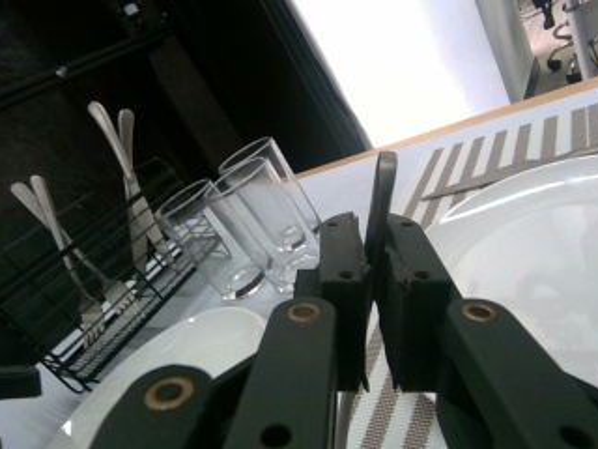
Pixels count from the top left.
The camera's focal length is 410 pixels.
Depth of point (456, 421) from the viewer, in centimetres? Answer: 6.8
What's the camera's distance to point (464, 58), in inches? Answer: 64.3
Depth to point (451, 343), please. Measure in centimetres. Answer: 6.8
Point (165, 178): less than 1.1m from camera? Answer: Yep
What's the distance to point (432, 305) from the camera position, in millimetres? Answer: 76
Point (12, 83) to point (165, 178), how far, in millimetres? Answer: 1039
